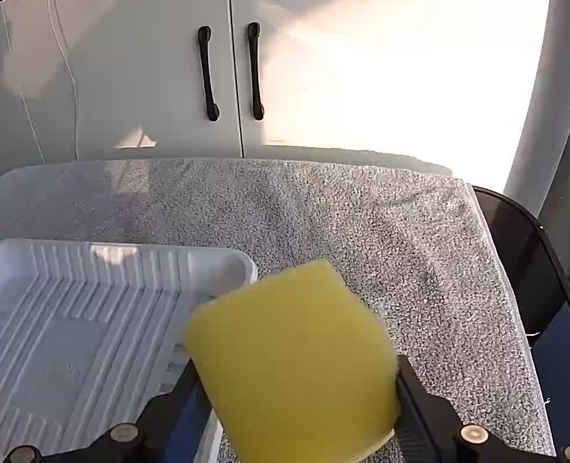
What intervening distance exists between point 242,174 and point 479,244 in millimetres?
253

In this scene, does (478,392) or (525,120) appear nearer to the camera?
(478,392)

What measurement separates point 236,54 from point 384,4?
0.626ft

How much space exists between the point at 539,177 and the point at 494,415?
0.414 m

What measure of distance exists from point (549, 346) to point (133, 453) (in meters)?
0.286

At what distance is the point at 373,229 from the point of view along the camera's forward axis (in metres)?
0.321

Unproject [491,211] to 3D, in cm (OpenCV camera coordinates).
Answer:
(22.1, -2.6, 35.5)

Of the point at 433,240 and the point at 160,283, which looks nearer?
the point at 160,283

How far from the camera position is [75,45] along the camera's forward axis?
0.428 metres

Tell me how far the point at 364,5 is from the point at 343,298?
0.389 meters

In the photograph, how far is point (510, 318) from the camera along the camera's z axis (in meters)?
0.237

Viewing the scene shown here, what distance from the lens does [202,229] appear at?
12.98 inches

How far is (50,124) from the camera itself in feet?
1.700

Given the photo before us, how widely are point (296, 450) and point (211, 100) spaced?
0.452m

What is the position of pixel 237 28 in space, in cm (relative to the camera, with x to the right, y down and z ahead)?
(-6.0, -25.3, 40.6)

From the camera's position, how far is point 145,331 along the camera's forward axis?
0.792 feet

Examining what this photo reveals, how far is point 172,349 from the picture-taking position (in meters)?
0.231

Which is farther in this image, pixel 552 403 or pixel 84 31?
pixel 84 31

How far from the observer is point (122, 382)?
211mm

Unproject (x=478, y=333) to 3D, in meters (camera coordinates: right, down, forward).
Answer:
(0.137, 0.070, 0.229)

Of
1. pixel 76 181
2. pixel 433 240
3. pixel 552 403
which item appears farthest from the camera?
pixel 76 181

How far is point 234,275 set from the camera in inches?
9.98

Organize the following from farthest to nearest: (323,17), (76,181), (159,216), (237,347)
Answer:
(76,181)
(323,17)
(159,216)
(237,347)
